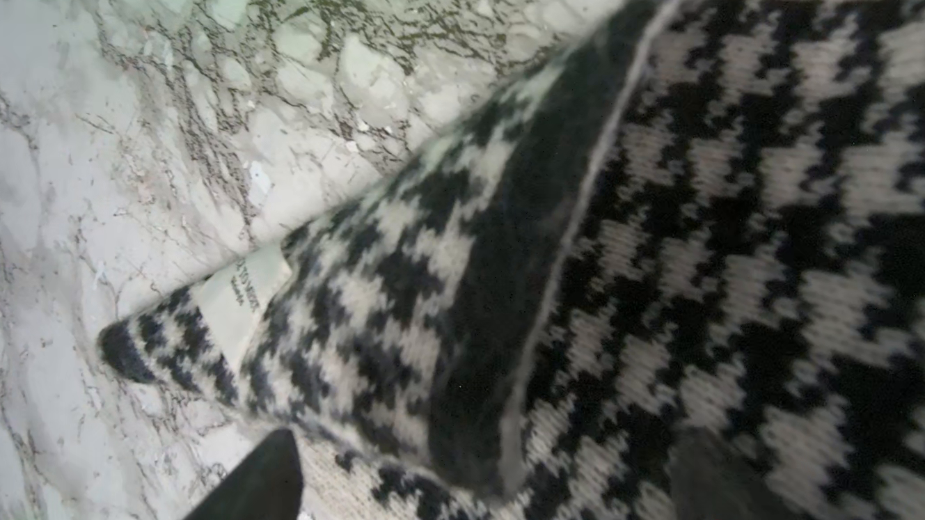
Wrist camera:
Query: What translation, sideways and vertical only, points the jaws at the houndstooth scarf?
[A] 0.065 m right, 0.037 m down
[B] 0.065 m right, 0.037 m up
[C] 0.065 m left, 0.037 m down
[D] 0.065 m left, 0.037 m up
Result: B
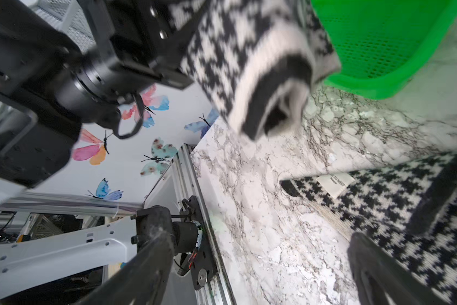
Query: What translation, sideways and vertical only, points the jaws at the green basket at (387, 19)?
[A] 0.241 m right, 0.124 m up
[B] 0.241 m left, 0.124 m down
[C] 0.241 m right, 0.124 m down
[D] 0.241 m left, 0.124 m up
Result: A
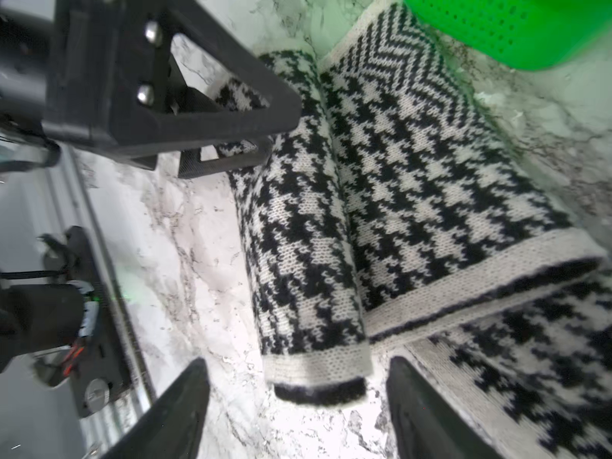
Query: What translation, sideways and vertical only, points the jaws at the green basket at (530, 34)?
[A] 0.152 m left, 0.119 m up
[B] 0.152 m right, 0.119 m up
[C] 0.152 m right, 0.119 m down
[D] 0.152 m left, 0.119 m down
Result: B
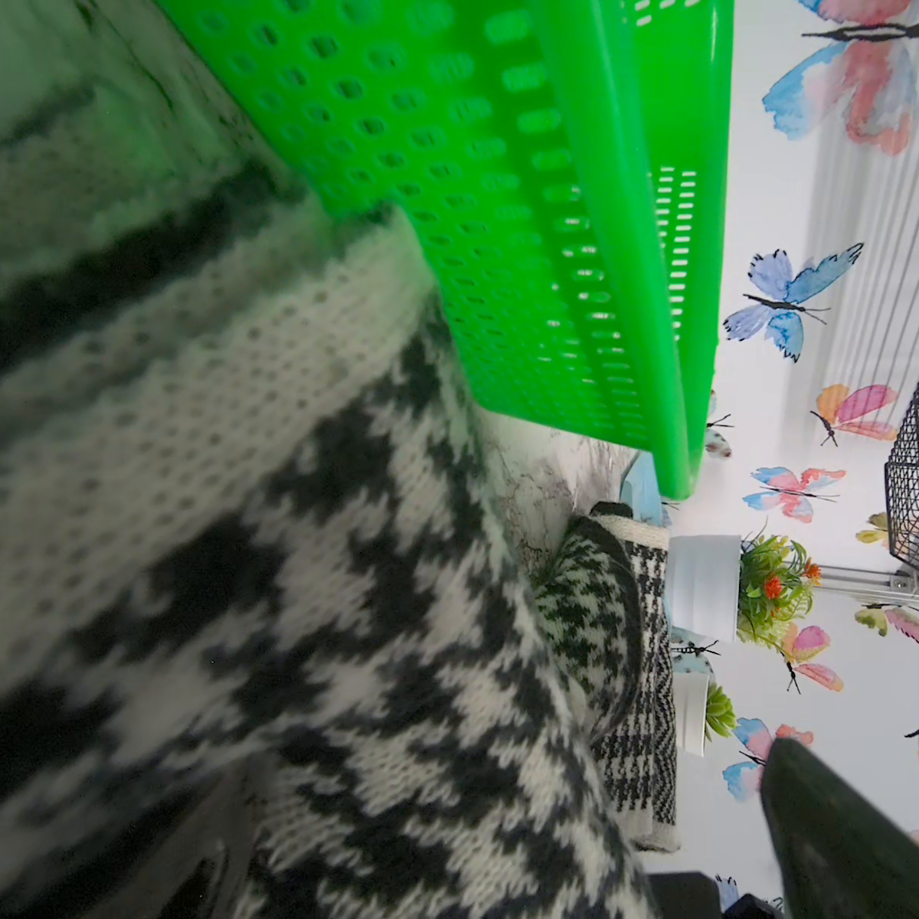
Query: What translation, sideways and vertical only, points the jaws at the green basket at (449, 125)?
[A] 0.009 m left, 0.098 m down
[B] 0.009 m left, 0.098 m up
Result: B
